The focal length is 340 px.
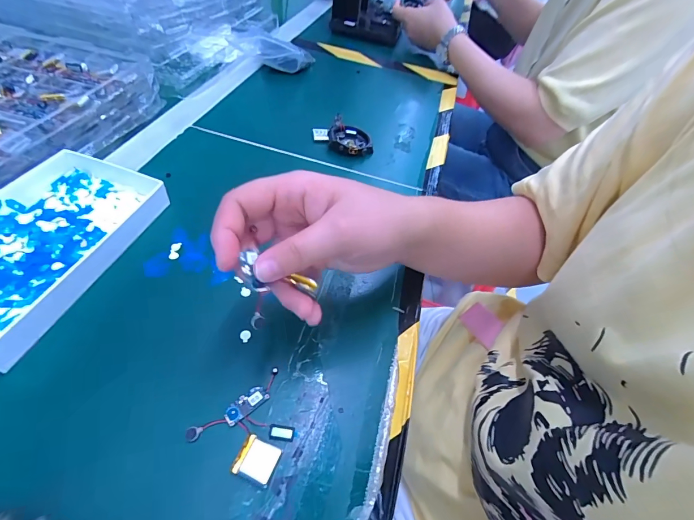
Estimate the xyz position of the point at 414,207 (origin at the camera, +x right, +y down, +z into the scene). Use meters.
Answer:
(0.045, -0.035, 0.230)

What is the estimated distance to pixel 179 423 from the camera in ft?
0.688

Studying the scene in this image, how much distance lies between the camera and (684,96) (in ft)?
0.648

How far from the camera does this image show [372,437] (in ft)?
0.716

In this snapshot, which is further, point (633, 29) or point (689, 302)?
point (633, 29)

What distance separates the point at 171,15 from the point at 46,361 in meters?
0.455

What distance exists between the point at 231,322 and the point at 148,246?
10.5 centimetres

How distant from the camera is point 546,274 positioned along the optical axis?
0.303m

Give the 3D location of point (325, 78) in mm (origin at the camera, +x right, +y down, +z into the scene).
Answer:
(-34, -287, 541)

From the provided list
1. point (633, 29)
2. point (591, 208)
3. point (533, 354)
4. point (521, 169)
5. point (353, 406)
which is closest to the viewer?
point (353, 406)

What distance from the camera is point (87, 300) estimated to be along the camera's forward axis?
0.246 metres

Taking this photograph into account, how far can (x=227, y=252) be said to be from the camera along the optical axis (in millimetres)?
183

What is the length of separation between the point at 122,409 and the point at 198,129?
31.4 cm

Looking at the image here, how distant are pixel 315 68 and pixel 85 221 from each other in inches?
16.35

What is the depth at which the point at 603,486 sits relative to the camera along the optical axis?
14.8cm

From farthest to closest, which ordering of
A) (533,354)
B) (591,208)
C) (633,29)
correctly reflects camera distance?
(633,29)
(533,354)
(591,208)

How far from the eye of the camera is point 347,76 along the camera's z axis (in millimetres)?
551

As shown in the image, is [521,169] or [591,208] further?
[521,169]

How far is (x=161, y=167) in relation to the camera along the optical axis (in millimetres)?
353

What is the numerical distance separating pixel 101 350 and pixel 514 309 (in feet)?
1.315

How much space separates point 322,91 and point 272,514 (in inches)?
20.32

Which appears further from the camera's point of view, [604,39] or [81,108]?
[604,39]

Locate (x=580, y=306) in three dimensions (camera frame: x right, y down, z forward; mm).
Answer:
(146, 29, 215)
